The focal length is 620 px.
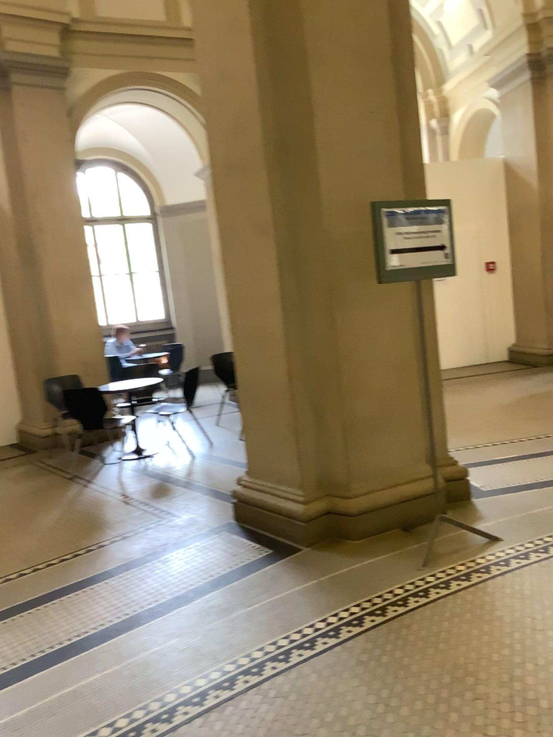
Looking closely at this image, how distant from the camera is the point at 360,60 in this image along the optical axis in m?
3.42

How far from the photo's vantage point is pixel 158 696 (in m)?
2.26

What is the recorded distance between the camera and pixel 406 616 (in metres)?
2.61

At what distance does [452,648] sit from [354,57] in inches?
117

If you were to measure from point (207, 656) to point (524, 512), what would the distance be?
2045 millimetres

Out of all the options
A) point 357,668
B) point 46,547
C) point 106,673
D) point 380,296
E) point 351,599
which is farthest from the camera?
point 46,547

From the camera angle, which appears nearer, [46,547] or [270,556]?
[270,556]

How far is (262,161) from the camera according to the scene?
3.41 metres

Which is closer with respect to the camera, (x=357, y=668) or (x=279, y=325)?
(x=357, y=668)

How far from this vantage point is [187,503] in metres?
4.41

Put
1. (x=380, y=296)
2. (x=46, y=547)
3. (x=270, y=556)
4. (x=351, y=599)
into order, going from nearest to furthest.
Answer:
(x=351, y=599) → (x=270, y=556) → (x=380, y=296) → (x=46, y=547)

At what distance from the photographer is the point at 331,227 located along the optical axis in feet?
11.2

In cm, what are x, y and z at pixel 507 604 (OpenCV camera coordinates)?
(97, 101, 260)

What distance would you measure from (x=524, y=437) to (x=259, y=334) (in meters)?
2.58

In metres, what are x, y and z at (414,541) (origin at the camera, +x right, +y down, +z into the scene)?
(0.74, 0.95, 3.34)

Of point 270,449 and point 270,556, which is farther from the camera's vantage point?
point 270,449

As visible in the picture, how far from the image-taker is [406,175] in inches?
147

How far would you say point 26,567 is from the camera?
3.55 m

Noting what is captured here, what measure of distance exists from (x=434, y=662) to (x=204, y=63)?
3.21 meters

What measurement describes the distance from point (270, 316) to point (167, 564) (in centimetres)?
149

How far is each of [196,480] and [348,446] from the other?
175 cm

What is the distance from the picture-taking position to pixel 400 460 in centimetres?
370

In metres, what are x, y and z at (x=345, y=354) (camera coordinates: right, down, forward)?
(0.39, -0.07, 3.52)
